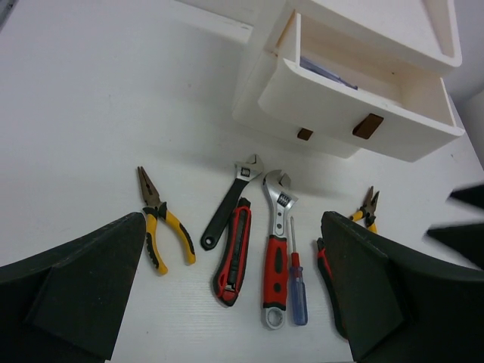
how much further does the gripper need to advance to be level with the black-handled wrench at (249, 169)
25.4cm
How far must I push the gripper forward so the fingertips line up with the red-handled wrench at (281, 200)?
21.1cm
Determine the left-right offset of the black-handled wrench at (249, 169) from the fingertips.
right: 1.6cm
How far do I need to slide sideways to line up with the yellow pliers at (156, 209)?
left: 11.6cm
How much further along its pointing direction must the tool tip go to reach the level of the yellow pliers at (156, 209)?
15.4cm
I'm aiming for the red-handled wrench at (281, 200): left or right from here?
right
